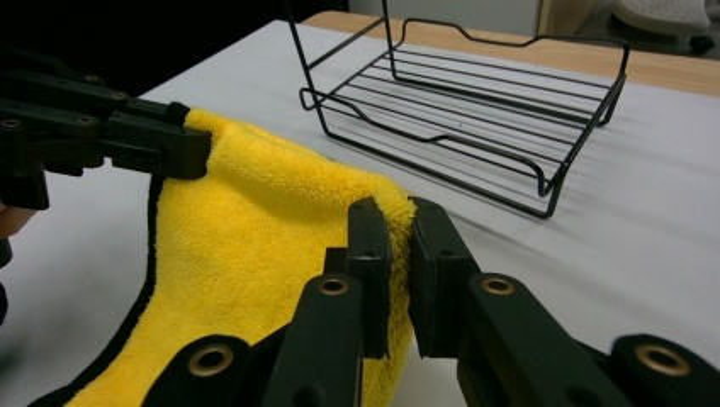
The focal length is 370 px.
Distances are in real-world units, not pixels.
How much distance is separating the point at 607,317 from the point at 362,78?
31.2 cm

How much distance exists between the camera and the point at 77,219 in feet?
1.05

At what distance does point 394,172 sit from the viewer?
286 millimetres

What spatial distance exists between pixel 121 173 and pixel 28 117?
0.24m

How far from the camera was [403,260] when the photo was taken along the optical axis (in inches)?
3.72

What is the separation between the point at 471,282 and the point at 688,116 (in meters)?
0.31

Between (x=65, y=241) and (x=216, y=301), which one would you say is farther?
(x=65, y=241)

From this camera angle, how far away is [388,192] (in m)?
0.10

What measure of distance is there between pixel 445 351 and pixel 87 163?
15.8 centimetres

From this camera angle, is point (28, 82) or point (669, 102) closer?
point (28, 82)

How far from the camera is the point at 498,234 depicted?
0.23 metres

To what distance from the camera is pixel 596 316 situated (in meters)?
0.18

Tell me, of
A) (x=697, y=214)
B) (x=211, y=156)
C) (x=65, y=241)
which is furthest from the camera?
(x=65, y=241)

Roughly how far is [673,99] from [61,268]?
1.602 ft

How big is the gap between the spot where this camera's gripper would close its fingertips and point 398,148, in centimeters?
20.1

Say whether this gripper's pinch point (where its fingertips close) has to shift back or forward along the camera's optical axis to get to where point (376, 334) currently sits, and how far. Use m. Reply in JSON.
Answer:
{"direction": "back", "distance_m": 0.034}

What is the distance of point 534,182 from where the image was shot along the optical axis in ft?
0.83

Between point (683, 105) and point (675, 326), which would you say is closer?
point (675, 326)

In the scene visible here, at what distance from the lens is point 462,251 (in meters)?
0.08

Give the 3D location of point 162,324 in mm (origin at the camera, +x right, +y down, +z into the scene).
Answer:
(-82, 51, 153)

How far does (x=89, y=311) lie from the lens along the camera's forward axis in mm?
247

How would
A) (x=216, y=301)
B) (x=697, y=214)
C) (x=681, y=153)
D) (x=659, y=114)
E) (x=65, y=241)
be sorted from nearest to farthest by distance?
1. (x=216, y=301)
2. (x=697, y=214)
3. (x=681, y=153)
4. (x=659, y=114)
5. (x=65, y=241)

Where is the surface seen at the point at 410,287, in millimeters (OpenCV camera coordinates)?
(13, 21, 93)

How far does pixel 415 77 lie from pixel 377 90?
42 mm

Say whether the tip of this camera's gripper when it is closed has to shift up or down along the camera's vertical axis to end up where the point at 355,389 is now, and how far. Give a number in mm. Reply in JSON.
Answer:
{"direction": "down", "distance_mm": 18}

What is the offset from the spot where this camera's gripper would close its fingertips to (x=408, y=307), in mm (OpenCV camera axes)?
(4, 20, -18)

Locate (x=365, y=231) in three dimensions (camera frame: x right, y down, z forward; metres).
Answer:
(0.002, 0.007, 0.085)
